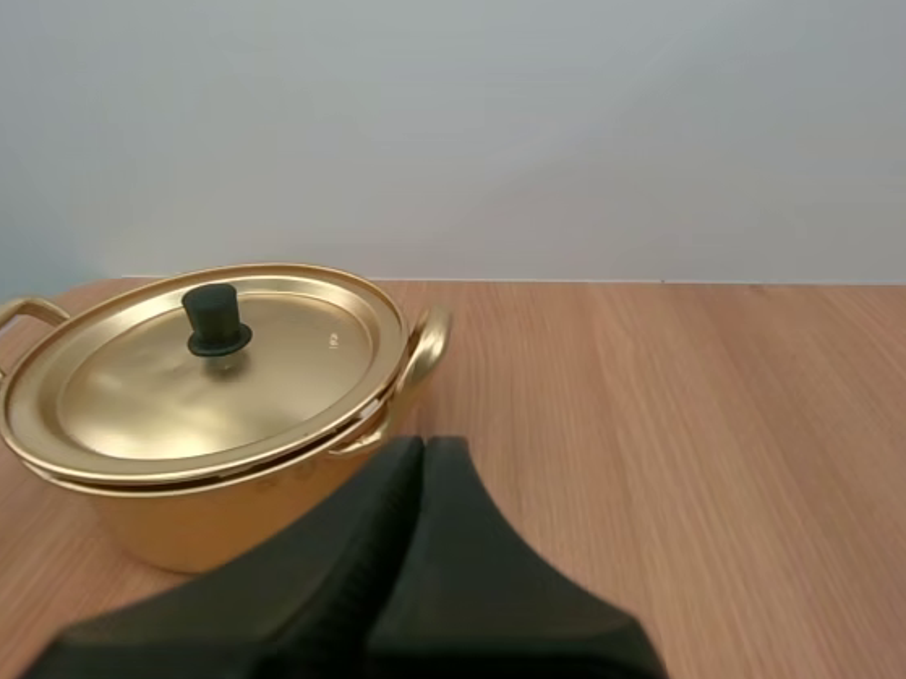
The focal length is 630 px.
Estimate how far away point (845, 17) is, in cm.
40.5
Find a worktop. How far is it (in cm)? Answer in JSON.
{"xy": [744, 451], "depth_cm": 33.3}
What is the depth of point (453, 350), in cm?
41.8
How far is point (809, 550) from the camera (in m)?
0.28
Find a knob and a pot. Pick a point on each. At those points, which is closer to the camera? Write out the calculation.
Knob: pixel (214, 318), depth ≈ 27.3 cm
Pot: pixel (179, 519), depth ≈ 23.5 cm
Compare the depths: 23.5 < 27.3
Closer to the camera: pot
